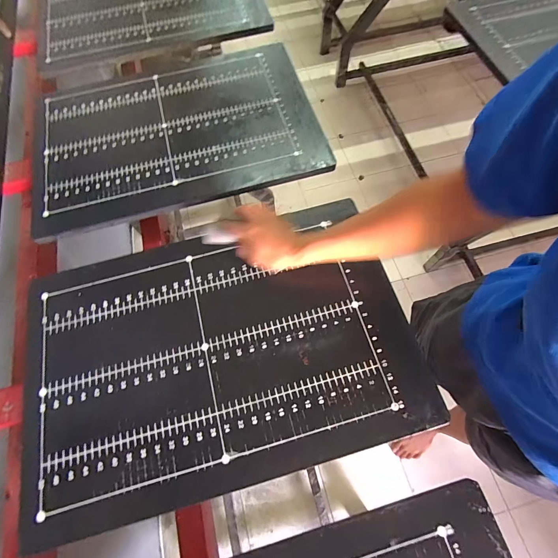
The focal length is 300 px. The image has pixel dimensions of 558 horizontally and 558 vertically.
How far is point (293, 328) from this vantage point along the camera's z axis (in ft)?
1.575

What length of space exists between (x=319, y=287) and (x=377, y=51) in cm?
235.1

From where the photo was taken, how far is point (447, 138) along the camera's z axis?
1.800m

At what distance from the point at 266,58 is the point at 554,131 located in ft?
2.294

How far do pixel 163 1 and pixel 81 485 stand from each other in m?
1.161

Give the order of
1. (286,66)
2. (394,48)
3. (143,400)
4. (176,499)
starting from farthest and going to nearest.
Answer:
(394,48) → (286,66) → (143,400) → (176,499)

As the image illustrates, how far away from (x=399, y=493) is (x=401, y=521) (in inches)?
37.40

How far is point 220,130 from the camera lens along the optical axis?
0.651 meters

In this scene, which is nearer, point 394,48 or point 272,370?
point 272,370

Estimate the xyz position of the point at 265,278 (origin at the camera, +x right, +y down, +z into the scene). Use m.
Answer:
(-0.023, 0.000, 0.514)

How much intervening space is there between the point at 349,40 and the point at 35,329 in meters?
2.399

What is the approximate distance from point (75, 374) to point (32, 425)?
9.3cm

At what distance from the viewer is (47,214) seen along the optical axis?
1.902ft

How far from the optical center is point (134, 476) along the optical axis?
412mm

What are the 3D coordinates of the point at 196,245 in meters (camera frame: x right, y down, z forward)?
(-0.147, -0.060, 0.538)

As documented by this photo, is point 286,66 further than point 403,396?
Yes

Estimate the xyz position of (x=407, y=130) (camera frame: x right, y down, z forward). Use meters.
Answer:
(0.802, -0.933, 1.882)

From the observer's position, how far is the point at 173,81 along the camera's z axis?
70.6 cm

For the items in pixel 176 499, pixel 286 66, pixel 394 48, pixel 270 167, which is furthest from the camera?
pixel 394 48

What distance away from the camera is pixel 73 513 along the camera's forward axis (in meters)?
0.397

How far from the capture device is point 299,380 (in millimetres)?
452

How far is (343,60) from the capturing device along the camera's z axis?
6.562ft

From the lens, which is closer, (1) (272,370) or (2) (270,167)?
(1) (272,370)
